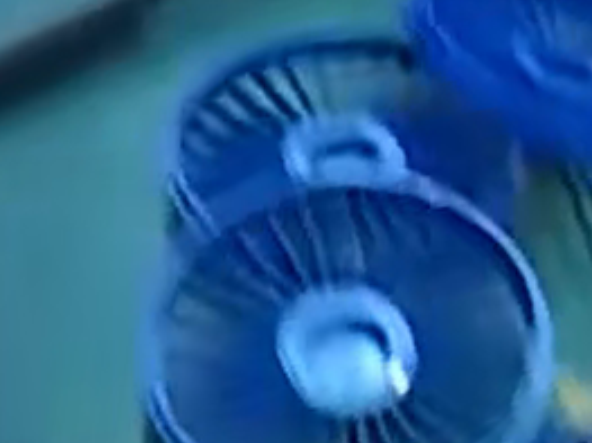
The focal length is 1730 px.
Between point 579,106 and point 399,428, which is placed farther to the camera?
point 579,106

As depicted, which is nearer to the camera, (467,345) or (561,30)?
(467,345)

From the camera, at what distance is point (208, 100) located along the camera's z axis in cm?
45.3

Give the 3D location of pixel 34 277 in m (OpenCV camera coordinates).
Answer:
(-0.061, 0.013, 0.409)

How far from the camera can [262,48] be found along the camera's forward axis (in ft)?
1.52

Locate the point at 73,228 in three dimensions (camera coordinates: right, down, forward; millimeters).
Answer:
(-53, 2, 421)

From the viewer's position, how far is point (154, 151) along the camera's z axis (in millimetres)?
442

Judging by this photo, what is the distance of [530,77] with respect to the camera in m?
0.44

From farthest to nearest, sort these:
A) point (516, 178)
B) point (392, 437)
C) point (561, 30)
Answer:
point (561, 30) > point (516, 178) > point (392, 437)

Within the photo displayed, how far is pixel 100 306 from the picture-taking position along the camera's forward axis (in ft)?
1.31

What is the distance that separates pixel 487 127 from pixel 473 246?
0.134 feet

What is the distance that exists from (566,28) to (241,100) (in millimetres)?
93

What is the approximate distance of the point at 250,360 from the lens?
38.2 cm

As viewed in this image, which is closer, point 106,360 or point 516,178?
point 106,360

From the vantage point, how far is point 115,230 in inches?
16.43

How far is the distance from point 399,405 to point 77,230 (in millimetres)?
94

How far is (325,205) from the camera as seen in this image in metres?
0.41

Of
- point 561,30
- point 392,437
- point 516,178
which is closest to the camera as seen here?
point 392,437

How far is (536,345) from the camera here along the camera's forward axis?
38.1 cm

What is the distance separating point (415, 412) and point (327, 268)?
0.04 meters

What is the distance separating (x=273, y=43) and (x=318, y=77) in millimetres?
15

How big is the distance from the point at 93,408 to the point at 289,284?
2.09 inches

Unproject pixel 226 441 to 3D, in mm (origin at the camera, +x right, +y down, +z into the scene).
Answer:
(-15, 47, 369)
